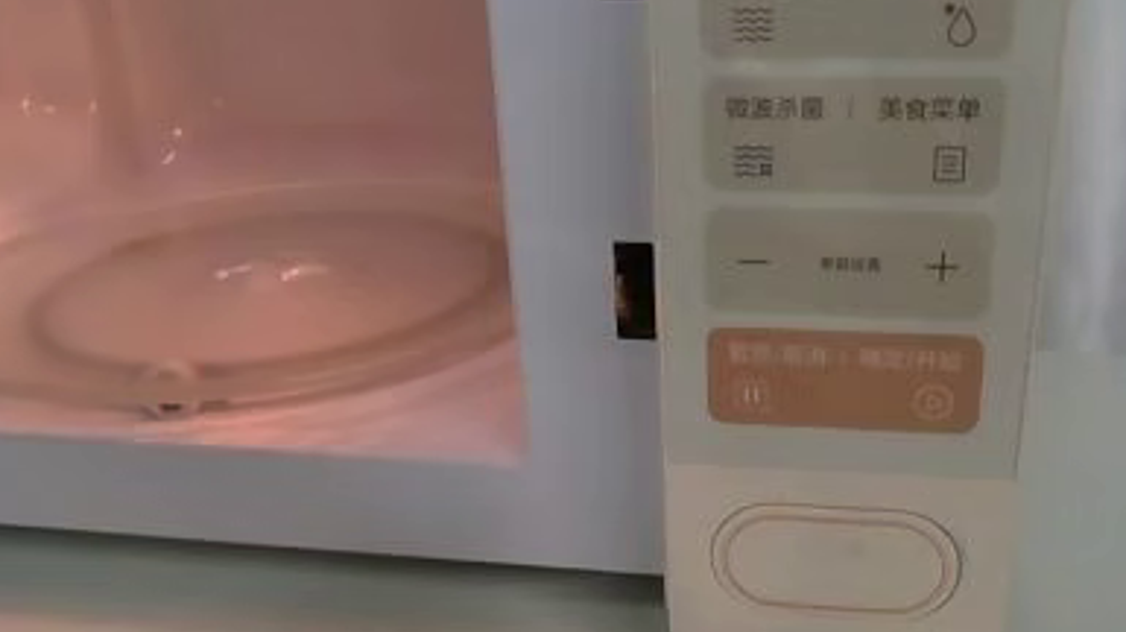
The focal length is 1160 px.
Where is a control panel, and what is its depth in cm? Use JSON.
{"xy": [837, 569], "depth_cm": 27.0}
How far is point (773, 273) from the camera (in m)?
0.241
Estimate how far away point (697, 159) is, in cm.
23.3
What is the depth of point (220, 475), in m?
0.317
